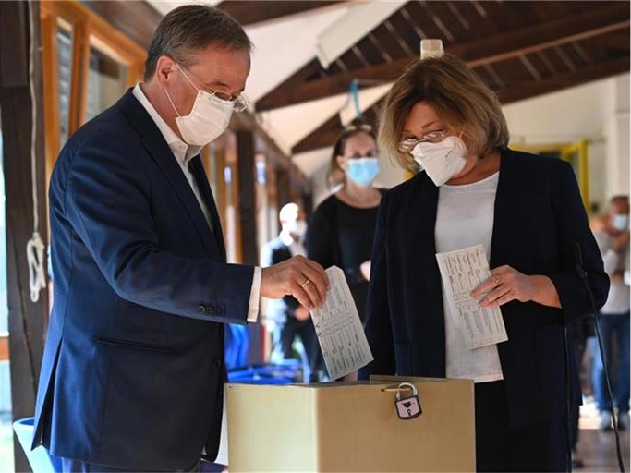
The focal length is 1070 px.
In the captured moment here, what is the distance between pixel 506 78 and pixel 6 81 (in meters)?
10.4

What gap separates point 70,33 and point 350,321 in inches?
151

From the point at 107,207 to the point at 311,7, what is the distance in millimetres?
4987

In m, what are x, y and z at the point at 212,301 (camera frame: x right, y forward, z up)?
(-0.18, 1.90, -0.12)

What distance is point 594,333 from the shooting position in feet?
24.1

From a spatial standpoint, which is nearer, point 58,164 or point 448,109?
point 58,164

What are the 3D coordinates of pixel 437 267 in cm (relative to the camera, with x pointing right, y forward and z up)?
(27, 237, -7)

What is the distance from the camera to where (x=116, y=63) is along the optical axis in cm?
633

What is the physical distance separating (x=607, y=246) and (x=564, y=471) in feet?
18.9

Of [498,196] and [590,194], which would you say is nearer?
[498,196]

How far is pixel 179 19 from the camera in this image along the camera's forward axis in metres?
2.15

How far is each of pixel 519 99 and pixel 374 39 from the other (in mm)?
3765

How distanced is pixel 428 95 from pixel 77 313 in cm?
96

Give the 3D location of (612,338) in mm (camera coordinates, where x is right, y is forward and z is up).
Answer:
(2152, 7751, -741)

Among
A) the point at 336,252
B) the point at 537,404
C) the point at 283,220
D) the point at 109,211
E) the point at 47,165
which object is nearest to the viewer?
the point at 109,211

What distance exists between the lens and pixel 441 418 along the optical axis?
72.5 inches

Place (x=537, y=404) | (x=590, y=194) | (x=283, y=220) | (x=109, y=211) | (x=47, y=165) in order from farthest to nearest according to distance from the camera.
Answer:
(x=590, y=194), (x=283, y=220), (x=47, y=165), (x=537, y=404), (x=109, y=211)

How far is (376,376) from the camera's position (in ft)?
6.57

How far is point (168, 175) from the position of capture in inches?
79.4

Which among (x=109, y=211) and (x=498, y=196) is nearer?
(x=109, y=211)

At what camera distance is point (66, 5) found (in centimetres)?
518

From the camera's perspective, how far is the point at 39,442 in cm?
204

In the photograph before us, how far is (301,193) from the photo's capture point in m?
19.5
